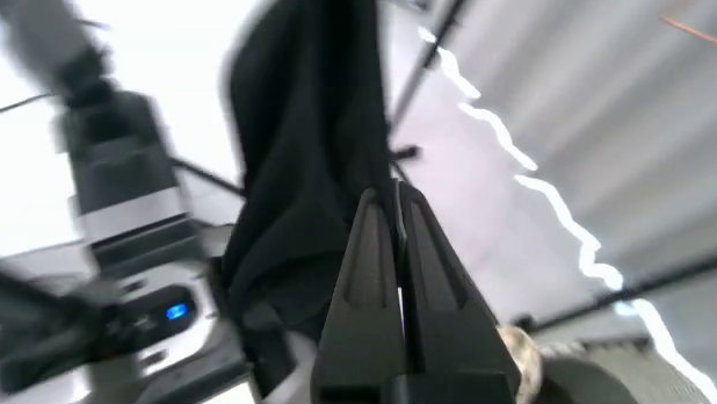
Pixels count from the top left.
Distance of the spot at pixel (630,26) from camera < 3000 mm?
yes

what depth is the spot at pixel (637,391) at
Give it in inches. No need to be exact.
32 in.

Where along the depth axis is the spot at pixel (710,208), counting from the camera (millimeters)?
Depth: 1110 mm.

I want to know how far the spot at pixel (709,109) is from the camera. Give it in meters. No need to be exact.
Its depth is about 1.07 m.

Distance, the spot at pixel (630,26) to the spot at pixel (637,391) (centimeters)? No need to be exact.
I'd say 108 cm.

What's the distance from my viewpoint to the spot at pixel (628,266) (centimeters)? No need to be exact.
138 cm.

